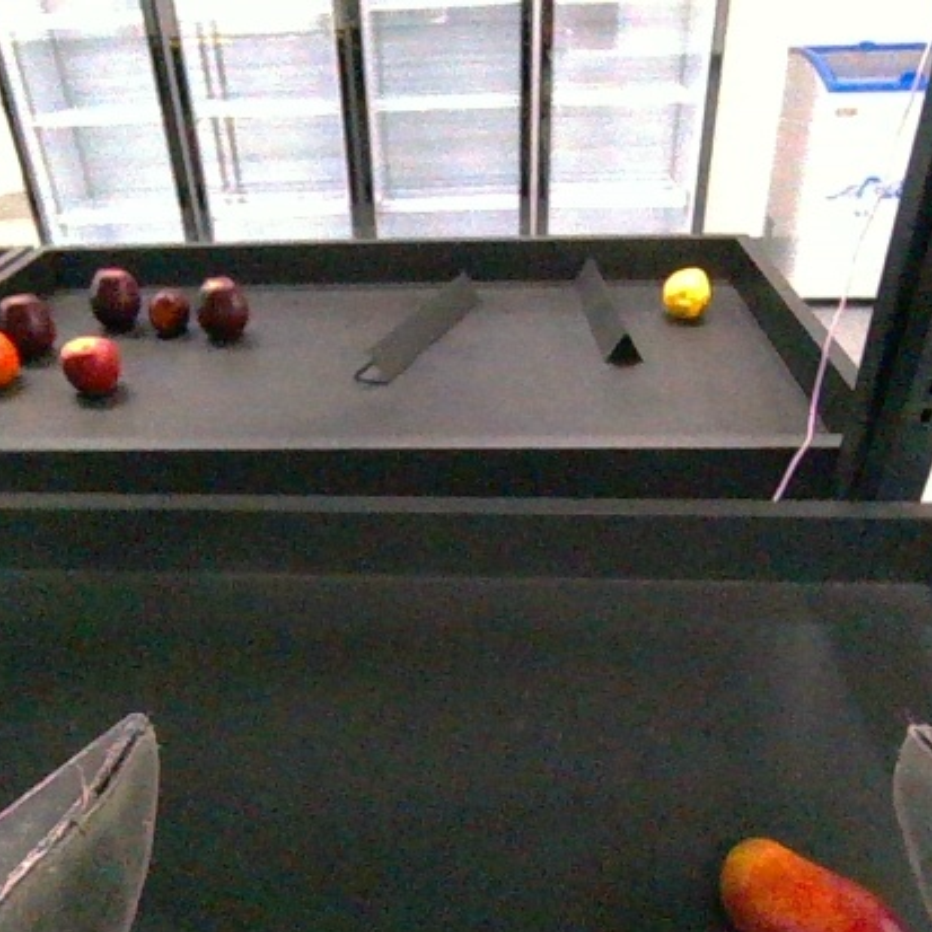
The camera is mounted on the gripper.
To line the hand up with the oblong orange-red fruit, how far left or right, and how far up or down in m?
0.187 right and 0.336 down
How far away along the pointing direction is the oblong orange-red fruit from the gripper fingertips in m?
0.231
